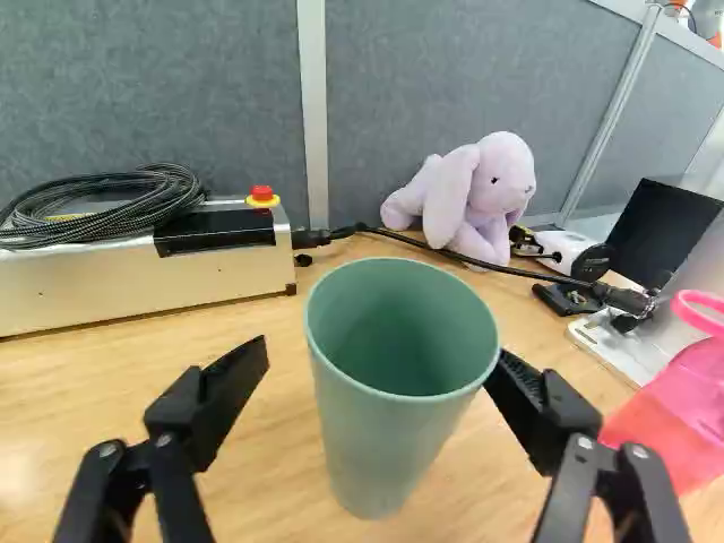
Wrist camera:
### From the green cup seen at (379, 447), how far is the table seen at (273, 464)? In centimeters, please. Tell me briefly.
Around 15.0 cm.

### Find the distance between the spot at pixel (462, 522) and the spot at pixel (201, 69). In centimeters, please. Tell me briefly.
56.9 cm or so.

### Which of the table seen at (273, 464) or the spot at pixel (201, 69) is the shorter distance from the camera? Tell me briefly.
The table seen at (273, 464) is nearer the lens.

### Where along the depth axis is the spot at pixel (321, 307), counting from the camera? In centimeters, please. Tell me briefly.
Roughly 13.2 cm from the viewpoint.

